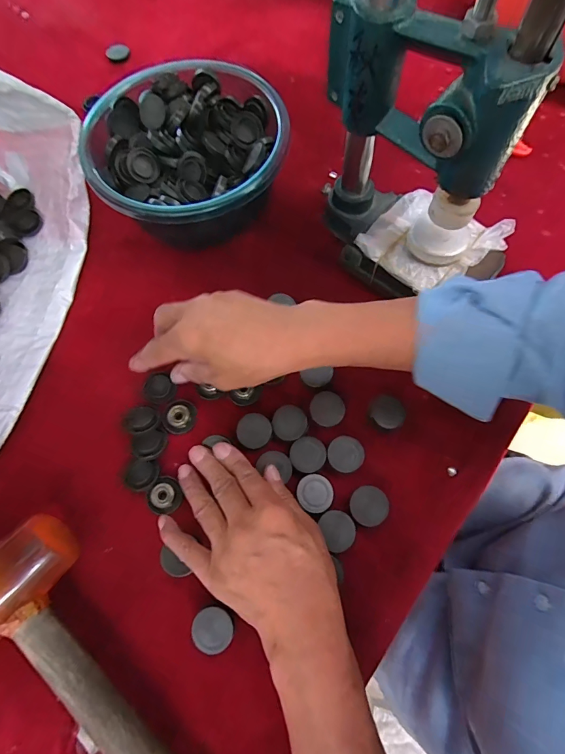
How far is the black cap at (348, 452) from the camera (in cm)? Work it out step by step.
Edges: (345, 435), (345, 474)
Physical size ≈ 3.4 cm
Apparent size = 474 - 435 = 39 px
Focal length ≈ 380 px
Depth = focal length * physical size / apparent size = 380 * 3.4 / 39 = 33.1 cm
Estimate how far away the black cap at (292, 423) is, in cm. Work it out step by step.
Edges: (289, 405), (289, 442)
Physical size ≈ 3.4 cm
Apparent size = 442 - 405 = 37 px
Depth = focal length * physical size / apparent size = 380 * 3.4 / 37 = 34.9 cm
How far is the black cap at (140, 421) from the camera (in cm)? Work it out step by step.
Edges: (123, 420), (159, 420)
Physical size ≈ 3.4 cm
Apparent size = 159 - 123 = 36 px
Depth = focal length * physical size / apparent size = 380 * 3.4 / 36 = 35.9 cm
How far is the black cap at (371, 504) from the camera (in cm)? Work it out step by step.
Edges: (369, 485), (369, 528)
Physical size ≈ 3.6 cm
Apparent size = 528 - 485 = 43 px
Depth = focal length * physical size / apparent size = 380 * 3.6 / 43 = 31.8 cm
